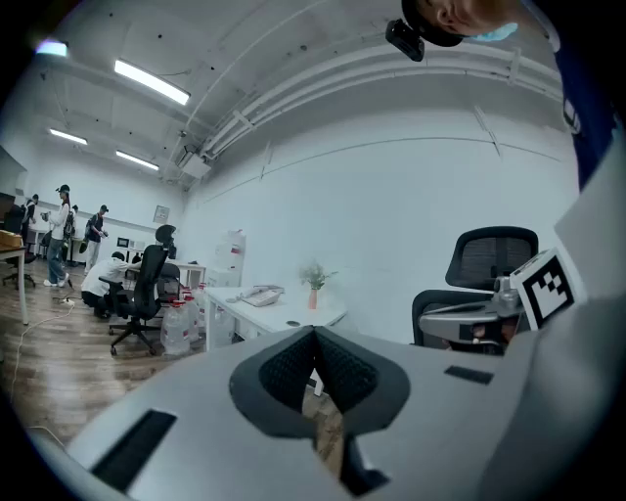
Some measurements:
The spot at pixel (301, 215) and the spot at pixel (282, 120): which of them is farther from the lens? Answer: The spot at pixel (282, 120)
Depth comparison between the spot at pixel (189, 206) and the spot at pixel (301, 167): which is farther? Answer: The spot at pixel (189, 206)
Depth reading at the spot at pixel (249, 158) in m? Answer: About 2.15 m
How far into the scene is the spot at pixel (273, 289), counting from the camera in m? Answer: About 1.21 m
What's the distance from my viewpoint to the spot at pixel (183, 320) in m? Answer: About 1.08 m
